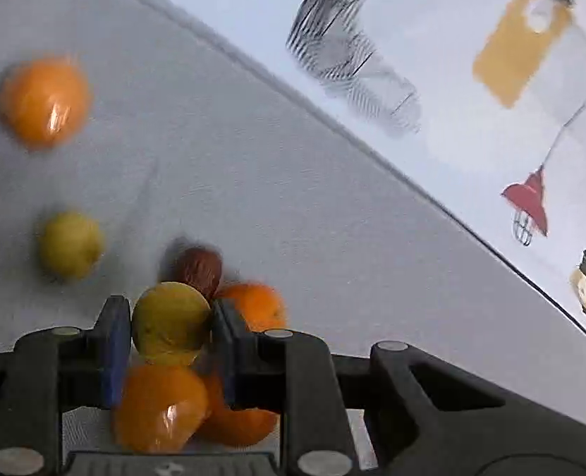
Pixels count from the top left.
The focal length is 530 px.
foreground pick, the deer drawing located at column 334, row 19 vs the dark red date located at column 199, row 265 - The dark red date.
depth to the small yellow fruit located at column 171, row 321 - 144 mm.
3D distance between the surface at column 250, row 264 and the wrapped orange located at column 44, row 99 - 129 mm.
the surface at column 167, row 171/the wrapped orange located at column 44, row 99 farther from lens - The surface at column 167, row 171.
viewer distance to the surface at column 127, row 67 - 252 mm.
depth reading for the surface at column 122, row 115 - 242 mm.
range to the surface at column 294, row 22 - 336 mm.
